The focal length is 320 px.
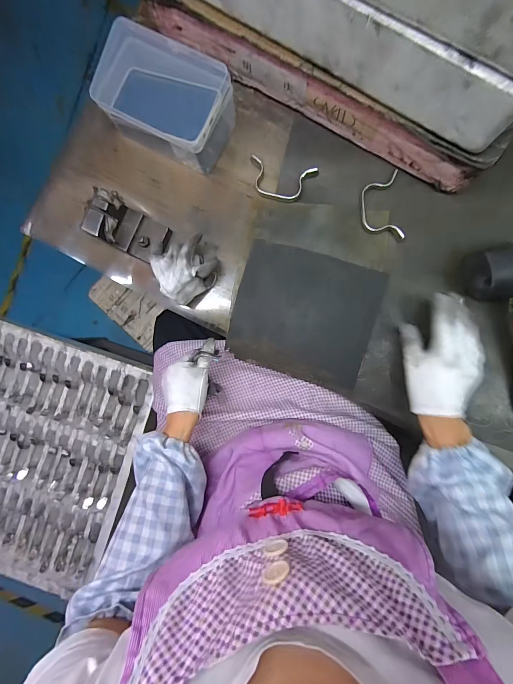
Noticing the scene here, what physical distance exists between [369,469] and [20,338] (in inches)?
32.10

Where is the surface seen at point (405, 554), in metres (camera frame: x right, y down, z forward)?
(0.119, 0.169, 0.252)

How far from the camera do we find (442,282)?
0.461m

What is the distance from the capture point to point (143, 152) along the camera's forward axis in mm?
511

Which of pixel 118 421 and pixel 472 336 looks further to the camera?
pixel 118 421

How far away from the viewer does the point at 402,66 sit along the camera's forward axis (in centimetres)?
33.5

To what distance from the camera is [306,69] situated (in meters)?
0.409

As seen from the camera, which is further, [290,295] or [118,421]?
[118,421]

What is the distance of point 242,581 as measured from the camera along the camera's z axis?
0.239 m

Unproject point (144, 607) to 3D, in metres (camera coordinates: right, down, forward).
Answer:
(-0.086, 0.204, 0.243)

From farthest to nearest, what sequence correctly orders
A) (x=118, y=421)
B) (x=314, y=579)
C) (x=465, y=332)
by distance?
1. (x=118, y=421)
2. (x=465, y=332)
3. (x=314, y=579)

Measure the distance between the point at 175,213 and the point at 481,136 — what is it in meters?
0.408

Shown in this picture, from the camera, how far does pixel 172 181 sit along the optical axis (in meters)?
0.508

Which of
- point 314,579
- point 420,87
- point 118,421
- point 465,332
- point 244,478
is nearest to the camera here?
point 314,579

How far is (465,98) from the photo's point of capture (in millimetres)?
326

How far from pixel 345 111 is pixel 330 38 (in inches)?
3.54

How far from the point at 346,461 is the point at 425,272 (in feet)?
0.972

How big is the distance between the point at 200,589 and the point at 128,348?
4.035 ft

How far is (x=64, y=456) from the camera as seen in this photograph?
757mm

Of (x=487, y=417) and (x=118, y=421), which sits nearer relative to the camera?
(x=487, y=417)

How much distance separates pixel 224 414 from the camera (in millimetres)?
535

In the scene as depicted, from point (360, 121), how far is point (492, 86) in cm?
16.4

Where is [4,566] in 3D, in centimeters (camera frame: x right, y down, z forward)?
(-58.5, 52.2, 73.7)
